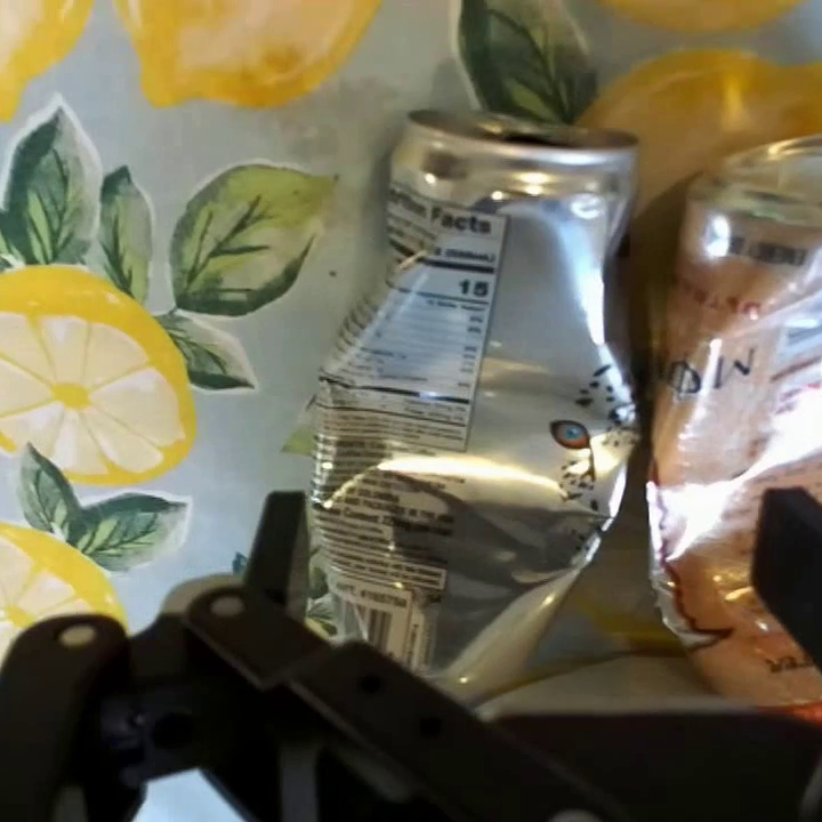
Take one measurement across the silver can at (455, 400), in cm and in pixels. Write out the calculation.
True size ≈ 8.2 cm
Edges: (318, 380), (635, 427)
Size in the image = √((635 − 318)² + (427 − 380)²) = 320 px
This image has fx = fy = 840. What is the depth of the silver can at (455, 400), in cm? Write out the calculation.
Distance from the camera = focal length × true size ÷ size in the image = 840 × 8.2 ÷ 320 = 21.5 cm
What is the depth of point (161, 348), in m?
0.256
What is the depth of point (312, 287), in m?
0.242
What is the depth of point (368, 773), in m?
0.082
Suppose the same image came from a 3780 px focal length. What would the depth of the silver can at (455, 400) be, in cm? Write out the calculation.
Distance from the camera = focal length × true size ÷ size in the image = 3780 × 8.2 ÷ 320 = 96.9 cm
